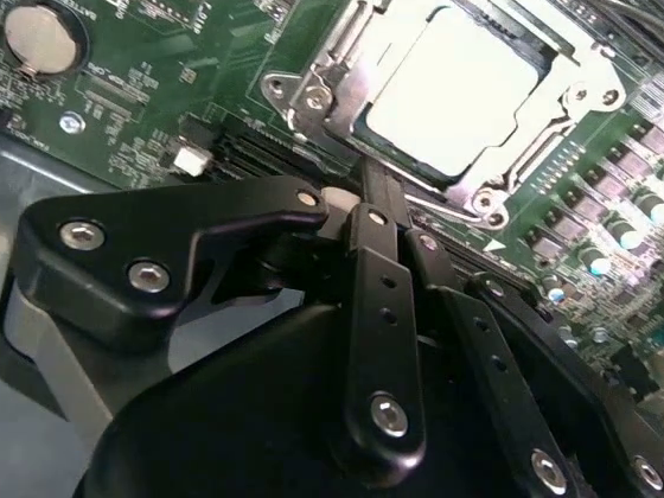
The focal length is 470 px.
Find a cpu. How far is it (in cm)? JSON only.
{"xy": [453, 88], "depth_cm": 14.6}
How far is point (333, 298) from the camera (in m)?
0.095
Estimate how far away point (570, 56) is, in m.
0.144
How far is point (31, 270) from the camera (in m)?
0.067
